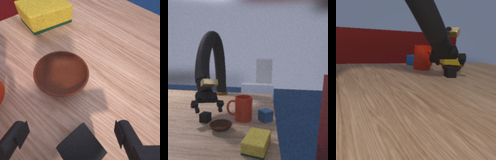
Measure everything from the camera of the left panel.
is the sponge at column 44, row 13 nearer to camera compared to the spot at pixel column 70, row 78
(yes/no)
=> no
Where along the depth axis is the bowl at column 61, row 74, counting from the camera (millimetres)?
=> 174 millimetres
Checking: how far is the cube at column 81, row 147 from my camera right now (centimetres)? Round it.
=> 10 centimetres
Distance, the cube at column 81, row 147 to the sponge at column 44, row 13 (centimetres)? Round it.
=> 24 centimetres
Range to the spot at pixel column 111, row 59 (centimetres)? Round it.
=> 21 centimetres
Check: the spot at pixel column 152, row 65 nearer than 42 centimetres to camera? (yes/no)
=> yes
